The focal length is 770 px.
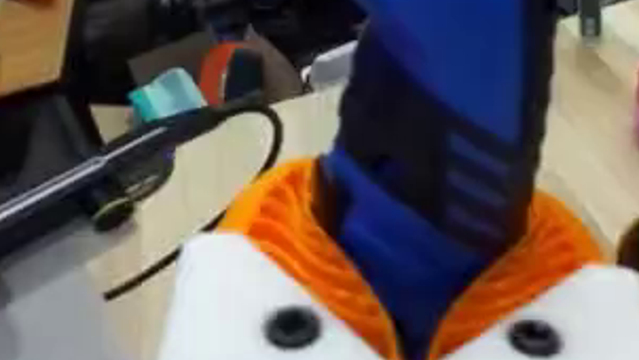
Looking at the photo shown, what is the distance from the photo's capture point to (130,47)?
2639 millimetres

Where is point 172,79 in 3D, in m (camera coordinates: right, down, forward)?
(-0.217, -0.151, 1.166)

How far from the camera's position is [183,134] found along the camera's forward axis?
1.207ft

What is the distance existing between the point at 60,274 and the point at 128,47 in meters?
2.408

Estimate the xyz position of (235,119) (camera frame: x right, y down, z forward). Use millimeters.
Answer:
(-99, -73, 938)

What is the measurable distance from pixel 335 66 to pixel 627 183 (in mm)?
554

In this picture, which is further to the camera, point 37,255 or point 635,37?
point 635,37

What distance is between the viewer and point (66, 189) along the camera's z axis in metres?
0.333

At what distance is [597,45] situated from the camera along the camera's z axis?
0.918m

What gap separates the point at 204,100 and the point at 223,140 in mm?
221

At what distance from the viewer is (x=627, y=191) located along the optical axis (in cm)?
70.8

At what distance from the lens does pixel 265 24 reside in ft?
9.080

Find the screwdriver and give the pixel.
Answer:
[432,136]

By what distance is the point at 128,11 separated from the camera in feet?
8.865

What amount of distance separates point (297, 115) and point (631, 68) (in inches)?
15.58

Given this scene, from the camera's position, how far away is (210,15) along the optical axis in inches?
114.53
